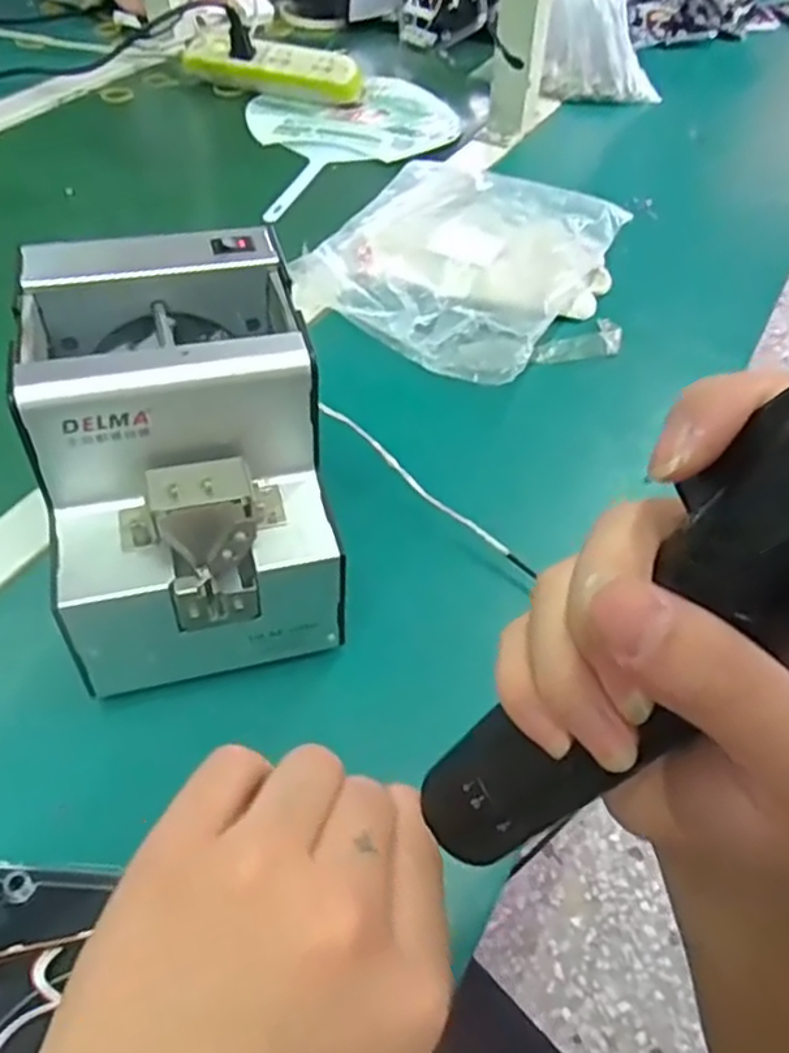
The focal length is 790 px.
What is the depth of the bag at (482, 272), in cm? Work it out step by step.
Edges: (318, 245), (596, 311)
True span ≈ 23.2 cm
Span in the image = √((596 - 318)² + (311 - 245)²) = 286 px
Distance from the camera = focal length × true span / span in the image = 790 × 23.2 / 286 = 64.1 cm
